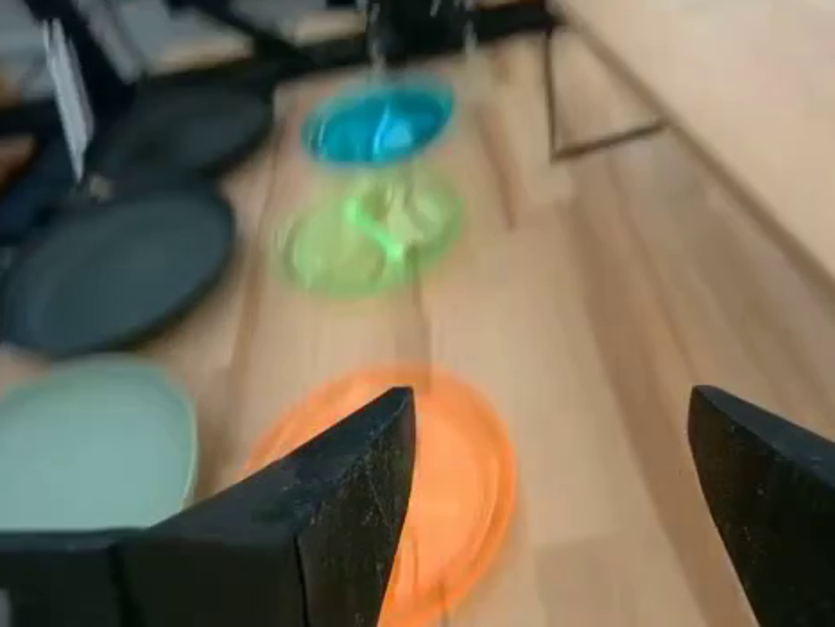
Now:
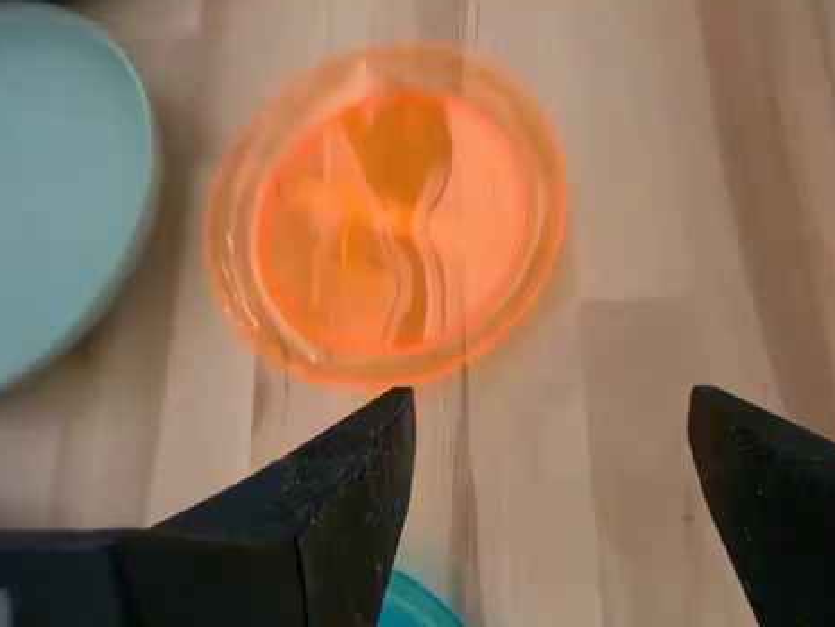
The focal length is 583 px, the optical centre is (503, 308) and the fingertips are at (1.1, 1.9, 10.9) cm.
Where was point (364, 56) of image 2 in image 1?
[357, 376]
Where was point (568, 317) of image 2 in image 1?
[525, 562]
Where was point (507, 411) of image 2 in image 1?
out of view
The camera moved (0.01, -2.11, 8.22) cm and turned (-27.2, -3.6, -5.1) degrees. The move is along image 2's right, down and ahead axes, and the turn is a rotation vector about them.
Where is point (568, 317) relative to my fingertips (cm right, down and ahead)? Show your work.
Same point in image 1: (525, 562)
Lens distortion: small
With the camera's turn undone = (525, 562) rotated by (27.2, 3.6, 5.1) degrees = (550, 274)
Shift in y = 274 − 317 = -43 px
Pixels from centre = 274 − 308 = -34 px
Depth = (focal length × move down − pixels from centre × move ahead) / shift = (583 × (-2.11) − (-34) × 8.22) / (-43) = (-1230.13 − (-279.48)) / (-43) = -950.65 / (-43) = 22.1 cm
Right of the camera = (x − centre x) × depth / focal length = (568 − 503) × 22.1 / 583 = 2.5 cm
Down from the camera = (y − centre y) × depth / focal length = (317 − 308) × 22.1 / 583 = 0.3 cm
From the fingertips = (right, down, depth) − fingertips = (2.5, 0.3, 22.1) − (1.1, 1.9, 10.9) = (1.4, -1.6, 11.2) cm
Between the fingers? no
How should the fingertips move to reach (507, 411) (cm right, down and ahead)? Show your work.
Same point in image 1: out of view, so can't triangulate
Depth by eye ≈ 22.4 cm
Right of the camera = (x − centre x) × depth / focal length = (507 − 503) × 22.4 / 583 = 0.2 cm
Down from the camera = (y − centre y) × depth / focal length = (411 − 308) × 22.4 / 583 = 4.0 cm
From the fingertips = (right, down, depth) − fingertips = (0.2, 4.0, 22.4) − (1.1, 1.9, 10.9) = (-0.9, 2.1, 11.5) cm
Between the fingers? no
